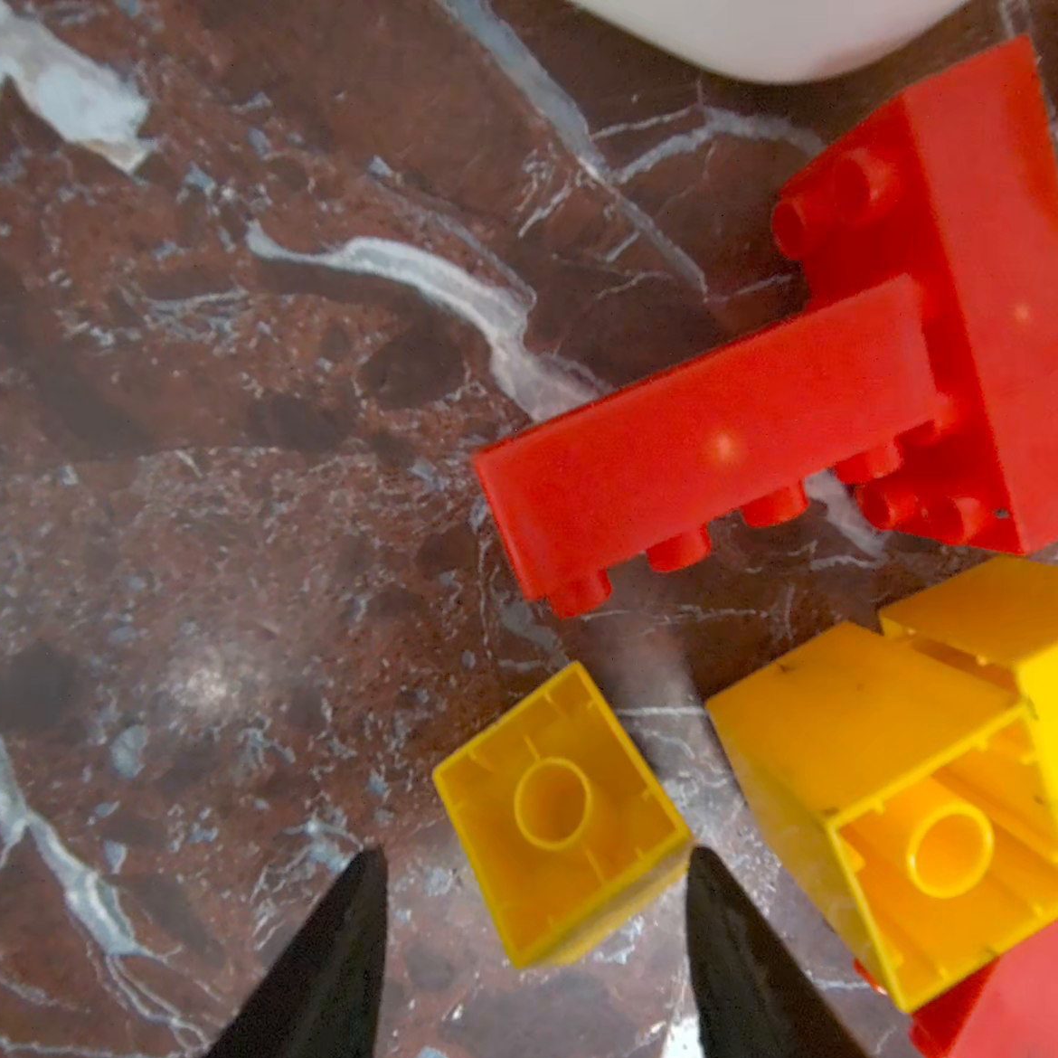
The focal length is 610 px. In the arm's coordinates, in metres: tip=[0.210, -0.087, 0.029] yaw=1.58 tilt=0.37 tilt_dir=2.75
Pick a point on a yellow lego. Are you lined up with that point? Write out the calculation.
Yellow lego: pixel (576, 838)
Going straight down, the gripper lands at: (528, 892)
Offset right in the image ≈ 0.007 m
Offset up in the image ≈ 0.007 m
Image right, in the arm's axes = (cos(yaw), sin(yaw)) = (cos(1.58), sin(1.58)) = (-0.009, 1.000)
Image up, in the arm's axes = (-sin(yaw), cos(yaw)) = (-1.000, -0.009)
Move = offset right × image right + offset up × image up = 0.007 × (-0.009, 1.000) + 0.007 × (-1.000, -0.009) = (-0.007, 0.007) m
Target = tip + move = (0.210, -0.087) + (-0.007, 0.007) = (0.203, -0.080) m
Length of the move = √((-0.007)² + 0.007²) = 0.010 m
Lined up (within 0.02 m)? 0.010 < 0.02, so yes
